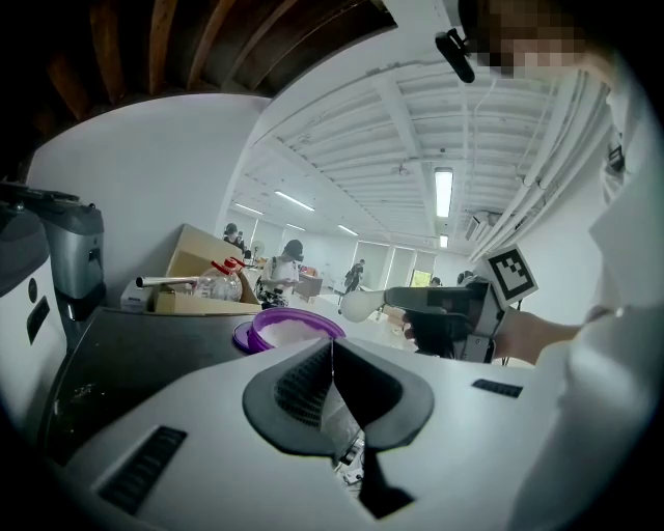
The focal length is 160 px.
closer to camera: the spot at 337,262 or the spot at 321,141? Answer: The spot at 321,141
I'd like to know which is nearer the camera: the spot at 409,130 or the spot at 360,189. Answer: The spot at 409,130
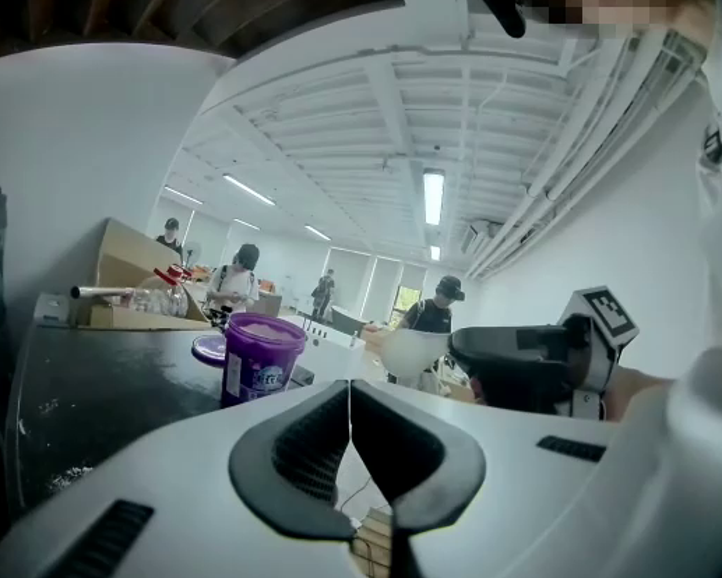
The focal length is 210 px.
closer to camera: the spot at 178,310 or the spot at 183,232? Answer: The spot at 178,310
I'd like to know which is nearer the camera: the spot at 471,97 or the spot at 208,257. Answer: The spot at 471,97
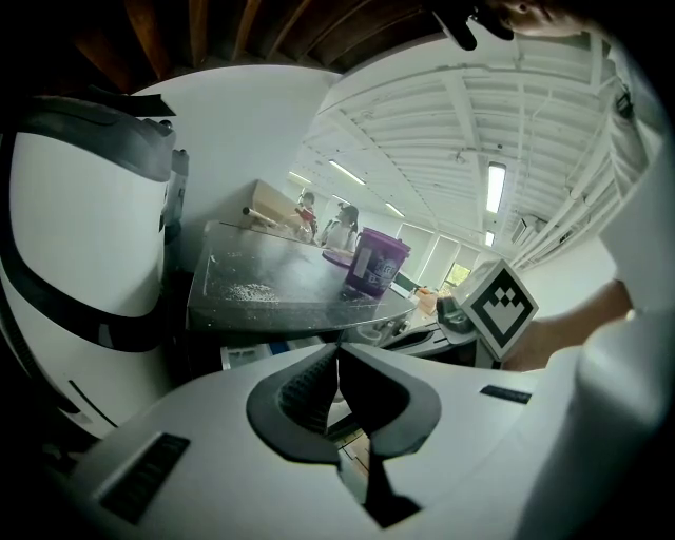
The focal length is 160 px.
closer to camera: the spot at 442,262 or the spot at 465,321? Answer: The spot at 465,321
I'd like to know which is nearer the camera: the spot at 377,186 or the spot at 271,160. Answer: The spot at 271,160
